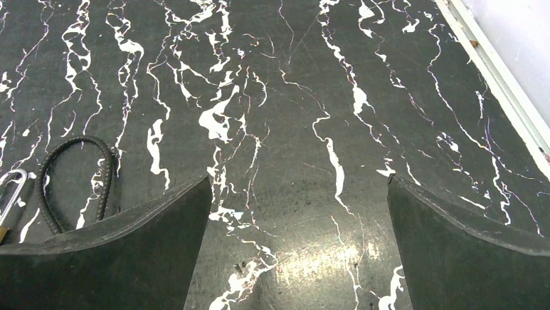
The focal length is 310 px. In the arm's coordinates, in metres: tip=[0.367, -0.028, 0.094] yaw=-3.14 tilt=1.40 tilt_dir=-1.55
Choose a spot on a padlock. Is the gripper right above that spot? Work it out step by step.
Padlock: at (19, 171)
Spot straight below the gripper: (307, 225)
Gap right in the image: about -0.240 m
Gap up in the image: about 0.049 m
Image right, in the arm's axes = (cos(yaw), sin(yaw)) = (cos(-3.14), sin(-3.14)) = (-1.000, -0.002)
Image up, in the arm's axes = (-sin(yaw), cos(yaw)) = (0.002, -1.000)
Move = gap right * image right + gap up * image up = -0.240 * (-1.000, -0.002) + 0.049 * (0.002, -1.000) = (0.240, -0.049) m
Target = tip + move = (0.367, -0.028) + (0.240, -0.049) = (0.607, -0.077) m
Distance to move = sqrt(0.240^2 + (-0.049)^2) = 0.245 m
Lined up (within 0.02 m)? 0.245 >= 0.02, so no
